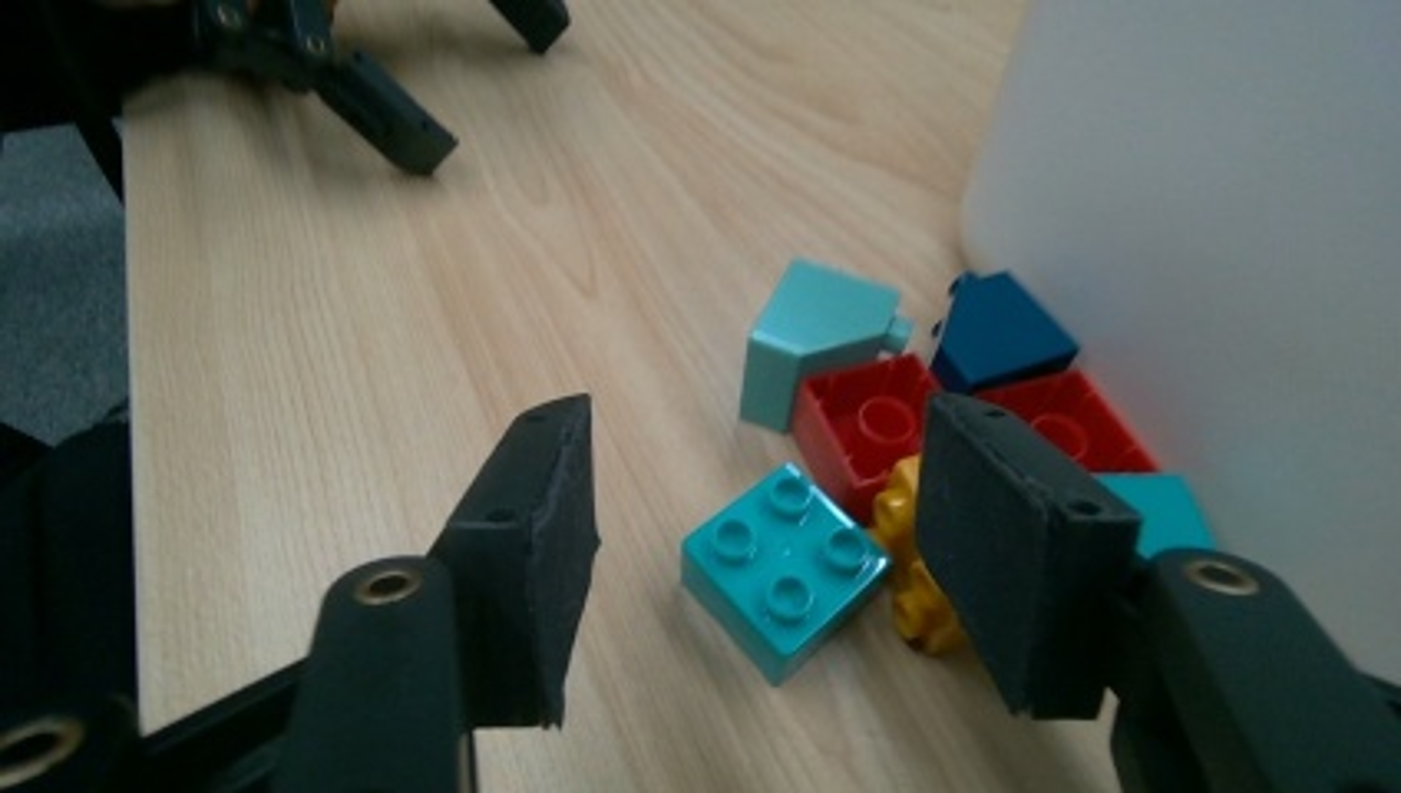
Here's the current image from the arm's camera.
The width across the teal four-stud brick works out to 3.4 centimeters.
The real-world distance between the white bin @ (1207, 249) and the teal four-stud brick @ (788, 566) is approximately 10.2 centimeters.
